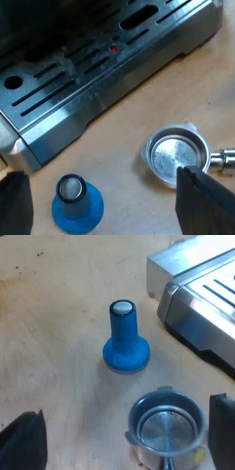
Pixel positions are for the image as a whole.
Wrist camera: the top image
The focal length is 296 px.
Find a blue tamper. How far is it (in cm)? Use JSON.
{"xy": [77, 205], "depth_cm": 24.0}
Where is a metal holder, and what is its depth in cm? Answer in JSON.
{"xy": [176, 155], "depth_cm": 30.0}
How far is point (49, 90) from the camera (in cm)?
30.2
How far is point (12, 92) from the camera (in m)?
0.302
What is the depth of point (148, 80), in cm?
37.6
